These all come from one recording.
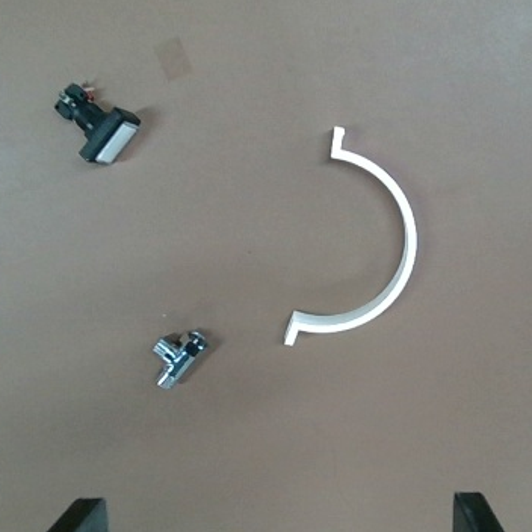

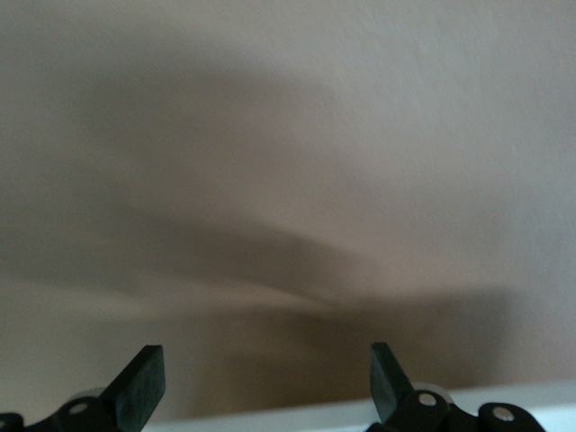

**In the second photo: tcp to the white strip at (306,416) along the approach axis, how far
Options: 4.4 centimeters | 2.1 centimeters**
4.4 centimeters

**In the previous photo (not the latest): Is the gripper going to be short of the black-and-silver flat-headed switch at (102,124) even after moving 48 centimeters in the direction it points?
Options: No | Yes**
No

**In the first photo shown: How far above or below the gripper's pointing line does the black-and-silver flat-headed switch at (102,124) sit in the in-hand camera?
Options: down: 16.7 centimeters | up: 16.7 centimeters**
up: 16.7 centimeters

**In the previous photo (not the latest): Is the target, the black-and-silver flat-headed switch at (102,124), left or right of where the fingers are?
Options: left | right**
left

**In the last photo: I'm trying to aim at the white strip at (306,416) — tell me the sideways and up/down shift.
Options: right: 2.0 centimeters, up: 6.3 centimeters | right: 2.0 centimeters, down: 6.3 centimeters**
right: 2.0 centimeters, down: 6.3 centimeters

